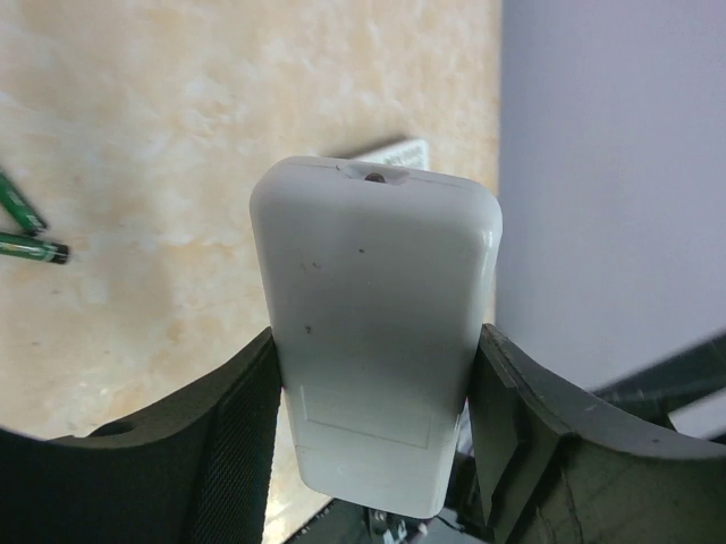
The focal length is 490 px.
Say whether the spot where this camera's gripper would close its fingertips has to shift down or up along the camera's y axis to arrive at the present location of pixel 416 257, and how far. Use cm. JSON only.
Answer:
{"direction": "up", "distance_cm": 2.2}

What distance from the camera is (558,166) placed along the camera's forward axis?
0.69 metres

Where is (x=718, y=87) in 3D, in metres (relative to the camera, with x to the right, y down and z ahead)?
(0.427, -0.221, 0.565)

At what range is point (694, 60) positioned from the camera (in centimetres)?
57.3

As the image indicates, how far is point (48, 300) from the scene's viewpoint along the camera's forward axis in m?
0.24

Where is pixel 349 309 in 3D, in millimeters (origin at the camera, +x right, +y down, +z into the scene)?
(-3, 9, 114)

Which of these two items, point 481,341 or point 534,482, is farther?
point 481,341

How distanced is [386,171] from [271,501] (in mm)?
359

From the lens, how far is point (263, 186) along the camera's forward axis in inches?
4.06

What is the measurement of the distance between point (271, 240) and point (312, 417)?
6.1cm

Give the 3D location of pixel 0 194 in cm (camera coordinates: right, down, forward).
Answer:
(-15.8, -3.4, 21.9)

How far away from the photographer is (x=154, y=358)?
29.4cm

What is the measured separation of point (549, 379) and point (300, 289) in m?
0.06

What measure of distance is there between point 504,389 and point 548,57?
692 mm

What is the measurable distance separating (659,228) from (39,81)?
0.68 metres

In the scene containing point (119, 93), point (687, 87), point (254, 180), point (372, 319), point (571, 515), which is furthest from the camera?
point (687, 87)

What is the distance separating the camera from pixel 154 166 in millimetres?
280

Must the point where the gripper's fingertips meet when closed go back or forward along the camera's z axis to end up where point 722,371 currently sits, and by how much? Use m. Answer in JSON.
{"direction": "forward", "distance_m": 0.048}

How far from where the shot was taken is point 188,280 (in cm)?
30.6

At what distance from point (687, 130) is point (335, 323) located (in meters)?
0.66

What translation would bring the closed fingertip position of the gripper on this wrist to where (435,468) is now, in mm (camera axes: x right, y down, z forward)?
(16, 41, 0)

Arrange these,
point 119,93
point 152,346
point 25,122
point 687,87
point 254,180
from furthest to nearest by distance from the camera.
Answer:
point 687,87, point 254,180, point 152,346, point 119,93, point 25,122

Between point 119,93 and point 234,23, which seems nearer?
point 119,93

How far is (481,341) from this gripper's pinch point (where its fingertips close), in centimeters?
3.3

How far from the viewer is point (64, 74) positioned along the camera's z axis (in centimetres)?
23.8

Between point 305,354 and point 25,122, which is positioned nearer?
point 305,354

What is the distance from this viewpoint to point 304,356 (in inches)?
5.05
